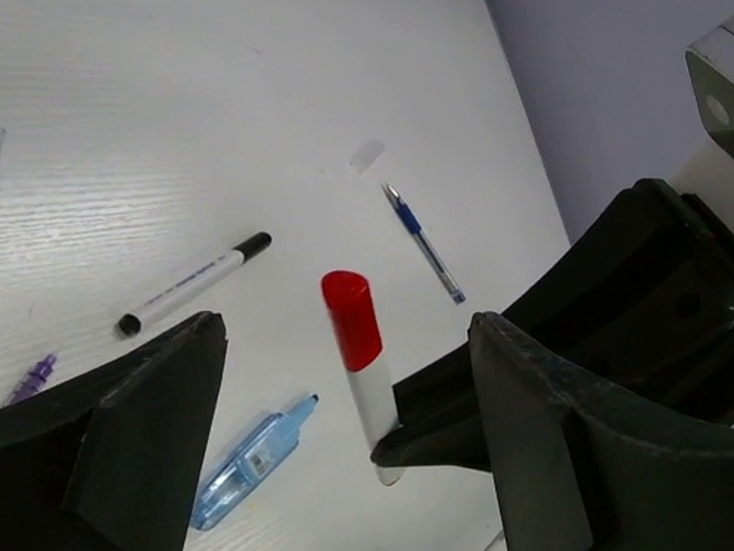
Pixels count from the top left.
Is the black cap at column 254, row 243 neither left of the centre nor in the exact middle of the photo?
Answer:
no
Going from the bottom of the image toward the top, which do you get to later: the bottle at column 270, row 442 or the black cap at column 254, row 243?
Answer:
the black cap
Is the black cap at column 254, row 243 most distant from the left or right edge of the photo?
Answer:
right
